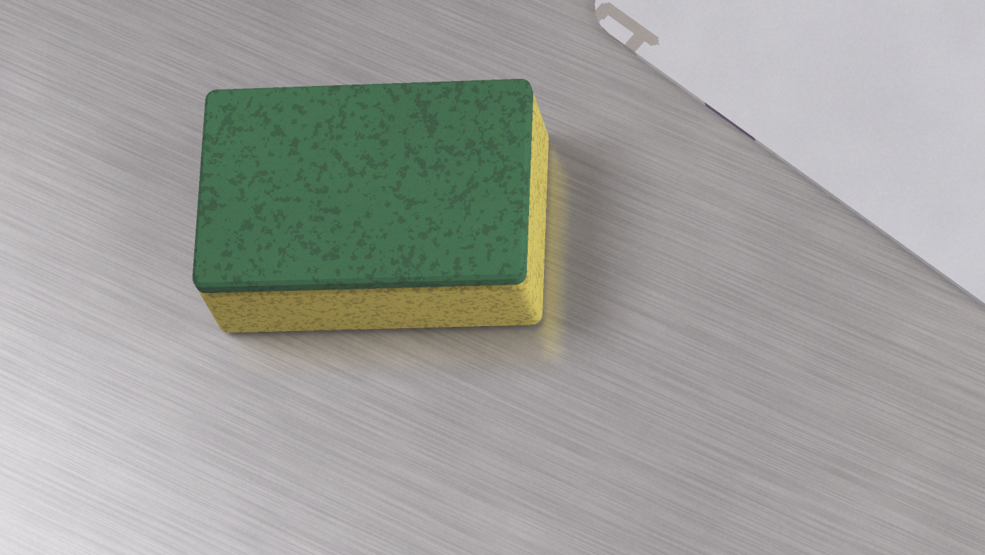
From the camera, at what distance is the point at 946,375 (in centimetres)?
105.1

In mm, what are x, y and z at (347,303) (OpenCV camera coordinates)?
(-39, 7, 1064)

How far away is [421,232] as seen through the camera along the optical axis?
1.053 meters

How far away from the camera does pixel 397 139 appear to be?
3.493 feet

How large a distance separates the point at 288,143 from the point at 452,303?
6.2 centimetres

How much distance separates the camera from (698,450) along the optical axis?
105.4cm

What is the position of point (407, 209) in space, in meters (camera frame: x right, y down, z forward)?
(-0.023, -0.018, 1.056)

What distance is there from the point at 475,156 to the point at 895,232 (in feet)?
0.377

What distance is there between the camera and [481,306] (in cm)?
106.3

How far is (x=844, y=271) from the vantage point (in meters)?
1.067

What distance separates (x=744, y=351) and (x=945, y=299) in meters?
0.055

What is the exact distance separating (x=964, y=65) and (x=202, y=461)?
23.3cm

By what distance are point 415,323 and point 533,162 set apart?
0.055m

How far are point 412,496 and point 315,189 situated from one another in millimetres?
86

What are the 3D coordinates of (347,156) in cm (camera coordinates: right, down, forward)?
(-3.9, -3.2, 106.5)

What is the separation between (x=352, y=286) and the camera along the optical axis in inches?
41.47

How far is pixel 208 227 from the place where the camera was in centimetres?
106.3

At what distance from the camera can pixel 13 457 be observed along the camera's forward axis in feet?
3.560
